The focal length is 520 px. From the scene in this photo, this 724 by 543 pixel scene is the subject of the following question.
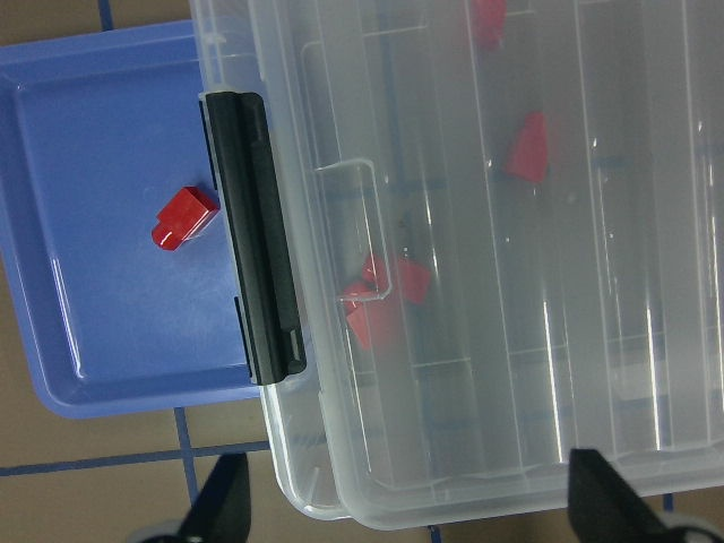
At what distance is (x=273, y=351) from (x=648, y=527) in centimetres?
23.4

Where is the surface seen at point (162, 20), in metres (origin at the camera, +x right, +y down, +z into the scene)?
(-0.178, -0.217, 0.454)

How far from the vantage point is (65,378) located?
0.50 meters

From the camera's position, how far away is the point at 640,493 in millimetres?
306

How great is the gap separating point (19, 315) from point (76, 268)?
62 millimetres

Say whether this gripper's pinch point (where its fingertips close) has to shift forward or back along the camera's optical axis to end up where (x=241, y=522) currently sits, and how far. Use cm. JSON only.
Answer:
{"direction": "back", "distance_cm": 2.3}

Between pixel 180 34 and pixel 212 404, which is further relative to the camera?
pixel 212 404

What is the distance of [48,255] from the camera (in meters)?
0.49

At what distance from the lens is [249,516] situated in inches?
5.82

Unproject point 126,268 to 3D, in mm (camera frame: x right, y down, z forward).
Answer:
(-226, -2, 492)

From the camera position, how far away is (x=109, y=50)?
444 mm

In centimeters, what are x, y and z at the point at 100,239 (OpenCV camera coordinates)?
(-24.8, -2.9, 48.7)

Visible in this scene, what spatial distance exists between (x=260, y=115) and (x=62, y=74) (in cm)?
27.0

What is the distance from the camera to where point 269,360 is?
31.1 cm

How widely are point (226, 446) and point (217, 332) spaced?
0.12 meters

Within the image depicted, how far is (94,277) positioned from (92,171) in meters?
0.10

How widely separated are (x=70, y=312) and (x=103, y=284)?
44 millimetres

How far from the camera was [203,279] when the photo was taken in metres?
0.49

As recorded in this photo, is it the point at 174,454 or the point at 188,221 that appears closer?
the point at 188,221

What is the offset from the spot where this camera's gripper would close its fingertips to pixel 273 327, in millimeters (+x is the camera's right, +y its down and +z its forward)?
(-68, -24, 153)

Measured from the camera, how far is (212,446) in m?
0.52

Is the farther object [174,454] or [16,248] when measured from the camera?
[174,454]

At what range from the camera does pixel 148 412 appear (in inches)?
20.29

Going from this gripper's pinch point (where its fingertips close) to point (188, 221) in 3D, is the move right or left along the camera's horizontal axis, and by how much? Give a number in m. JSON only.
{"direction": "left", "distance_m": 0.168}

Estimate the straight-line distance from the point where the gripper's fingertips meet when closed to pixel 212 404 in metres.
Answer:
0.40
